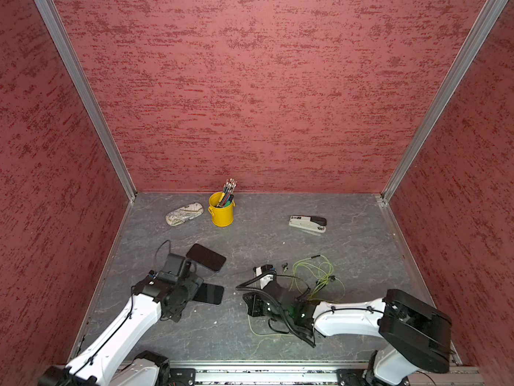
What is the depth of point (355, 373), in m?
0.771
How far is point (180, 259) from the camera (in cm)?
66.0
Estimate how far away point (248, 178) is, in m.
1.204
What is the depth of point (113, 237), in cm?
112.7
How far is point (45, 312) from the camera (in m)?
0.739
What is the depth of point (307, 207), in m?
1.199
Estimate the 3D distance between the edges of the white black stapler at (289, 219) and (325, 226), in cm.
14.9
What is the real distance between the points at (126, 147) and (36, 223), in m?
0.485
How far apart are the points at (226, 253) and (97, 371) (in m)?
0.639
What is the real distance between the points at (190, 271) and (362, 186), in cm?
93.1
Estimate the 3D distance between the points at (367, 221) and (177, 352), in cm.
89.9
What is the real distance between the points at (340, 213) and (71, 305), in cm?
106.9
